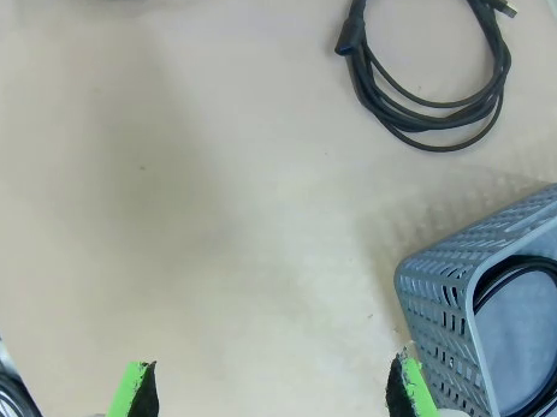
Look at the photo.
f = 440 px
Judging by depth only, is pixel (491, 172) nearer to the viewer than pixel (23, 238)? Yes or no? No.
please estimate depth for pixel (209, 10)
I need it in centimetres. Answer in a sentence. The estimated depth of pixel (209, 10) from the camera is 31.8 cm.
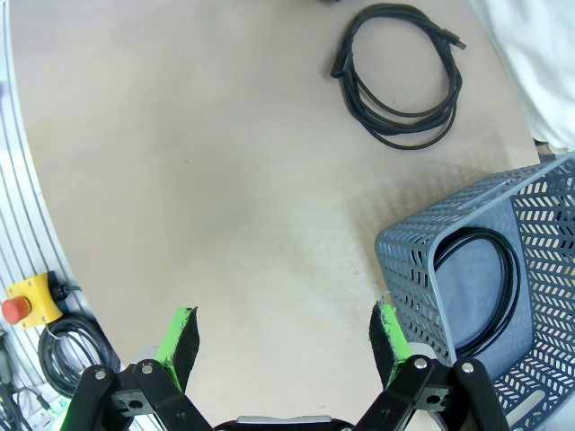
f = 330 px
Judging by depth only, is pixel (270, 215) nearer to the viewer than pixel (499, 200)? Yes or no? No.
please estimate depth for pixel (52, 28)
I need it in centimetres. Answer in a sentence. The estimated depth of pixel (52, 28) from the camera is 27.1 cm.
